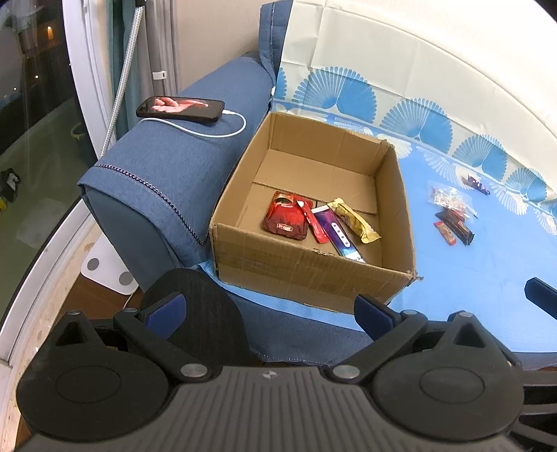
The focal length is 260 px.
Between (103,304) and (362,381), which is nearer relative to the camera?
(362,381)

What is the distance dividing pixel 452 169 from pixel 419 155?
5.57 inches

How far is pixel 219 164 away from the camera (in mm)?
438

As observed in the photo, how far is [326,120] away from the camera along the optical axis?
772 millimetres

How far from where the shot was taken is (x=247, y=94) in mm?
571

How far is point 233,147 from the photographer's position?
1.537 feet

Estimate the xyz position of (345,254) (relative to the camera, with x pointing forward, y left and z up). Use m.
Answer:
(0.427, -0.125, -0.038)

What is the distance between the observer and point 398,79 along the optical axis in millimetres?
650

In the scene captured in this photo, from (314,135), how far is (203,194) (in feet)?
0.979

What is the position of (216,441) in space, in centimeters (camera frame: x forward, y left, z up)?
(3.7, 1.1, -4.0)

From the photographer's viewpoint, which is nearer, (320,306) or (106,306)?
(320,306)

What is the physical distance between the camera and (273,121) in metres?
0.542

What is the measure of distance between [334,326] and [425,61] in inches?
32.20

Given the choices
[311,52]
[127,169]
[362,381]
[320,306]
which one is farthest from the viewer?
[311,52]

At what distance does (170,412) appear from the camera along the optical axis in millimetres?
43

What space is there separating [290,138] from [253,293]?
1.182 ft

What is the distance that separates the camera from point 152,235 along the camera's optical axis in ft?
1.095

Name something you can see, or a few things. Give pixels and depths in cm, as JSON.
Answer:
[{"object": "gold wrapper", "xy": [355, 219], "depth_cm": 45.8}, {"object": "phone", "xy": [179, 109], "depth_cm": 41.7}, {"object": "purple-and-white bar", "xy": [339, 238], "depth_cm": 44.6}, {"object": "thin red stick", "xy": [315, 226], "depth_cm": 46.4}, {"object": "red pouch", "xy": [287, 217], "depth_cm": 46.7}, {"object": "cardboard box", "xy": [306, 268], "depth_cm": 33.6}]
